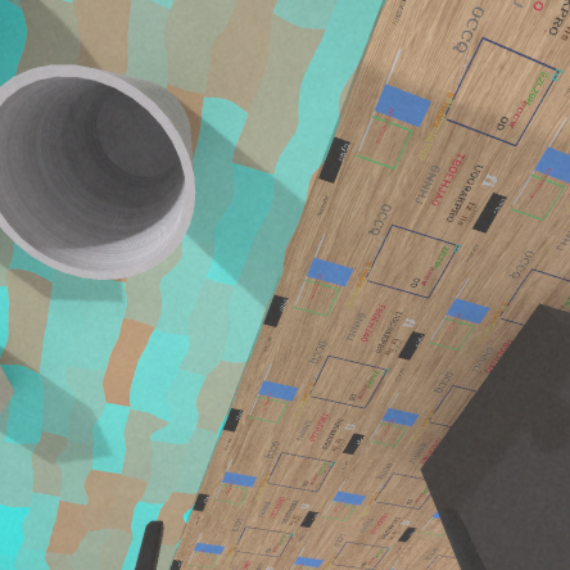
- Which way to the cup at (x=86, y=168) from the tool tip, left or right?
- Left
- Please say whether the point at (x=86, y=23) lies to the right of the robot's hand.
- No
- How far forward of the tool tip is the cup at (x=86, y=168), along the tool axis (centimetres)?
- Around 12.2 centimetres
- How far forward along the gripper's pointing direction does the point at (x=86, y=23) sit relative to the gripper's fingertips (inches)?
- Around 5.8 inches
